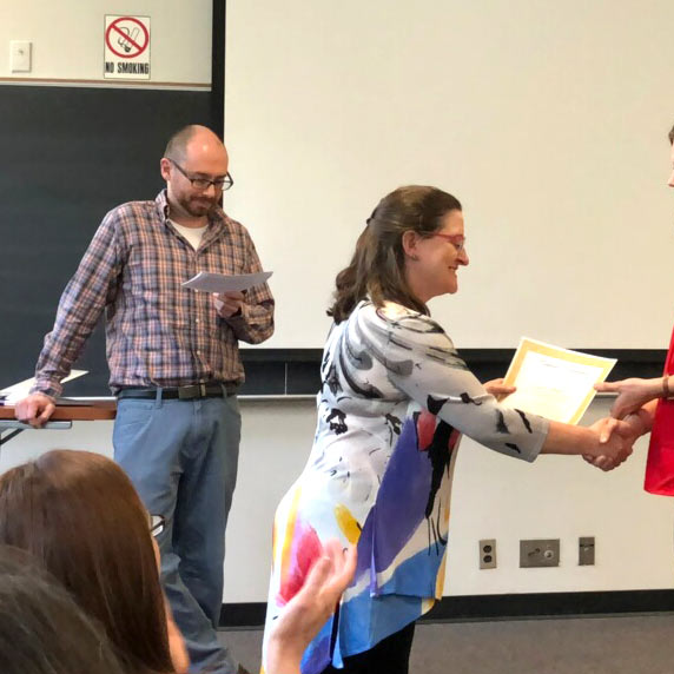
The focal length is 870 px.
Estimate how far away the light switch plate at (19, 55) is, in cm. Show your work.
Edge pixels: (20, 40), (20, 74)
Real size ~ 12.2 cm
Apparent size = 74 - 40 = 34 px
Depth = focal length * real size / apparent size = 870 * 12.2 / 34 = 312.2 cm
